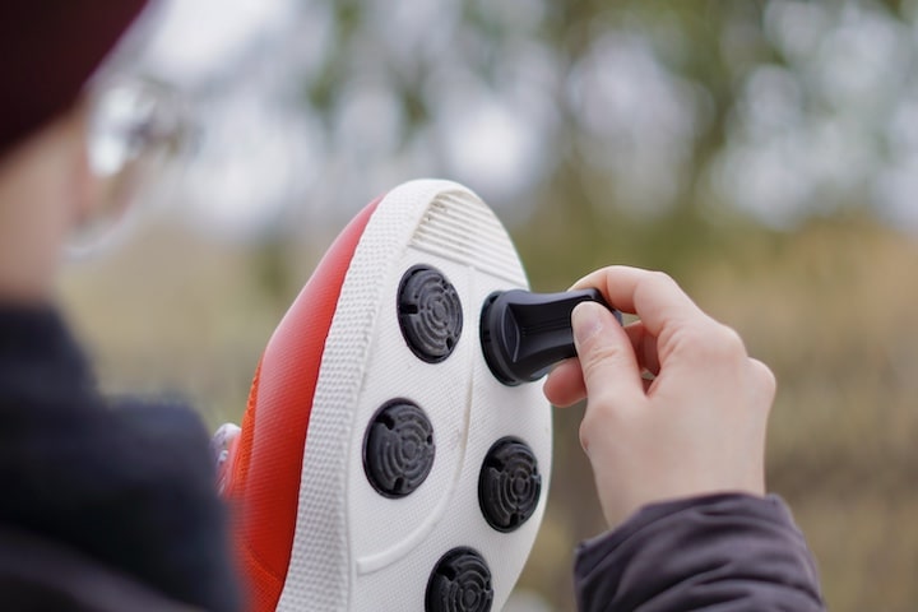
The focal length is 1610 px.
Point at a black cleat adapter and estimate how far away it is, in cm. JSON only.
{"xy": [529, 332], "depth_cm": 76.9}
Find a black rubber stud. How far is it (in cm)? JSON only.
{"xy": [429, 314], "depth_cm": 74.5}
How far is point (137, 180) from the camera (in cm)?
55.4
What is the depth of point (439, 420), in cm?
74.2
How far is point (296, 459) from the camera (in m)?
0.71
